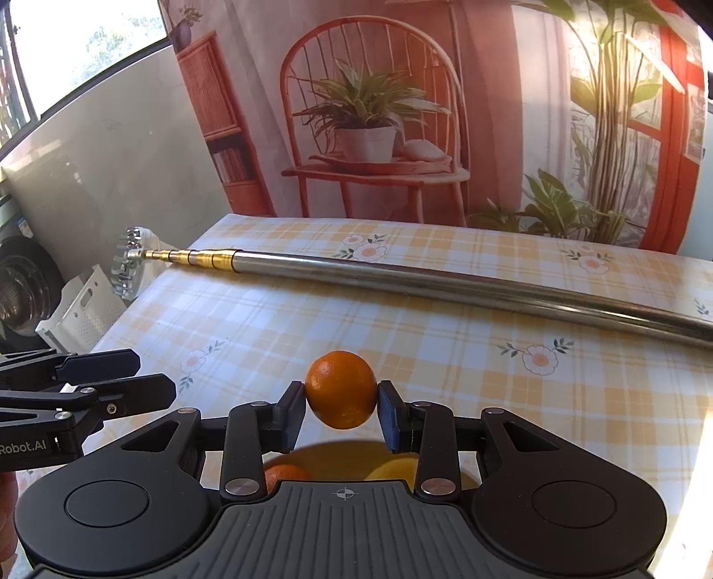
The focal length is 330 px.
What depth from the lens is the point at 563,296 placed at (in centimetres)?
24.0

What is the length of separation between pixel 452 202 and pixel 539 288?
1.540 feet

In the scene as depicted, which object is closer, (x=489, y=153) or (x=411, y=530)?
(x=411, y=530)

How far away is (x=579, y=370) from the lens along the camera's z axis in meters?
0.21

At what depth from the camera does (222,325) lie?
346mm

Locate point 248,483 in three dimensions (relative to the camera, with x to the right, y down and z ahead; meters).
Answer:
(-0.019, 0.034, 0.058)

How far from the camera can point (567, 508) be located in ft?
0.14

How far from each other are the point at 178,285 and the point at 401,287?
31.2 centimetres

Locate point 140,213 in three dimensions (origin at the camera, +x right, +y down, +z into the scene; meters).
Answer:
(-0.786, -0.383, 1.091)

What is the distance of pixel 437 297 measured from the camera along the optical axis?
0.29 metres

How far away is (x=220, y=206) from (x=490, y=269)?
112.5cm

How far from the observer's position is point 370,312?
0.31 metres

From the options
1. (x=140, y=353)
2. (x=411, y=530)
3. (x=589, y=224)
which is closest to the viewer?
(x=411, y=530)

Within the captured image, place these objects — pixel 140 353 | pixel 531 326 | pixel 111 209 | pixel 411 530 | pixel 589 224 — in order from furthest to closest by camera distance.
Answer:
pixel 111 209 > pixel 589 224 > pixel 140 353 > pixel 531 326 > pixel 411 530

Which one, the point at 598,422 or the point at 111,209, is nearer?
the point at 598,422

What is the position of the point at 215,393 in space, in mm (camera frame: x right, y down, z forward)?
(-114, 75, 279)

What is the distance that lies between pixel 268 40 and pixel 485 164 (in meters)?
0.54

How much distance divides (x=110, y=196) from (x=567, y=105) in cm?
142.7

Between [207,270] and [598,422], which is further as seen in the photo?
[207,270]

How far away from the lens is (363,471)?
18.9cm

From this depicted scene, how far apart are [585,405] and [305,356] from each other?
23.6 centimetres

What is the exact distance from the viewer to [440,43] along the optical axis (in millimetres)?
427

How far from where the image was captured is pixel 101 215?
1.03 meters
